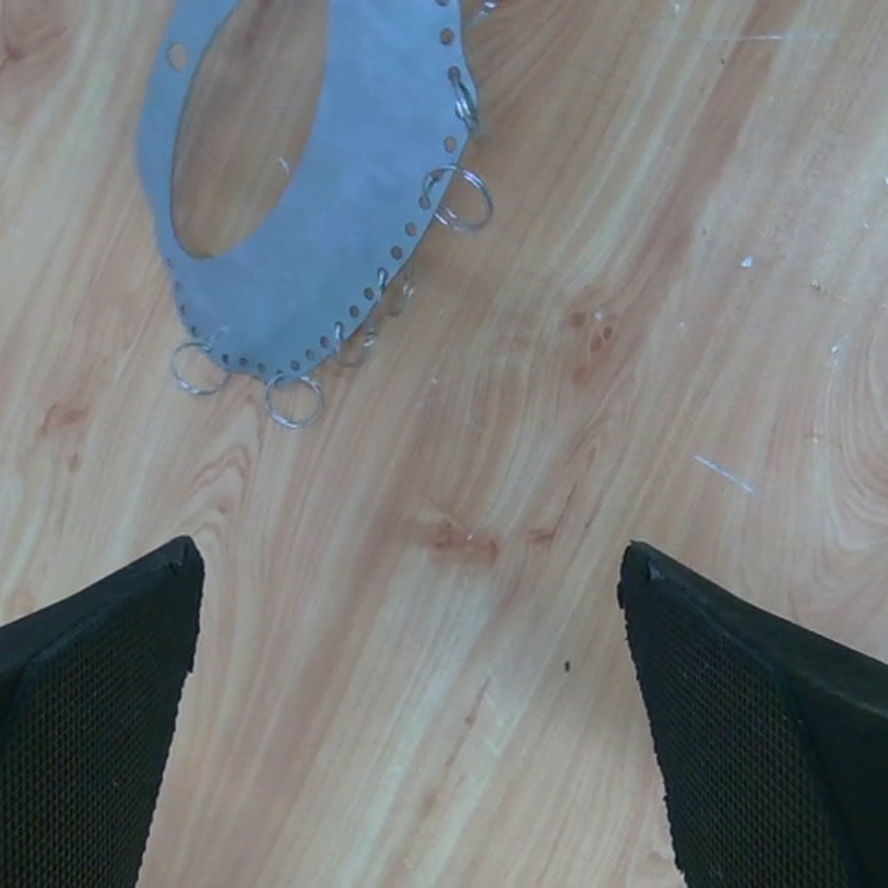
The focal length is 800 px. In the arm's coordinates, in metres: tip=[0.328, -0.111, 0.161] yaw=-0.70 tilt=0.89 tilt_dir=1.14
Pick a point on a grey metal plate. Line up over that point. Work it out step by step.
Grey metal plate: pixel (267, 295)
Where the gripper would land: (539, 493)
Error right in the picture: about -0.095 m
Error up in the picture: about 0.071 m
Picture right, in the arm's axes = (cos(yaw), sin(yaw)) = (cos(-0.70), sin(-0.70)) = (0.765, -0.644)
Picture up, in the arm's axes = (-sin(yaw), cos(yaw)) = (0.644, 0.765)
Move = error right * picture right + error up * picture up = -0.095 * (0.765, -0.644) + 0.071 * (0.644, 0.765) = (-0.027, 0.115) m
New position = tip + move = (0.328, -0.111) + (-0.027, 0.115) = (0.301, 0.004) m
Distance to move = sqrt((-0.027)^2 + 0.115^2) = 0.118 m
Lined up before moving (within 0.02 m)? 0.118 >= 0.02, so no
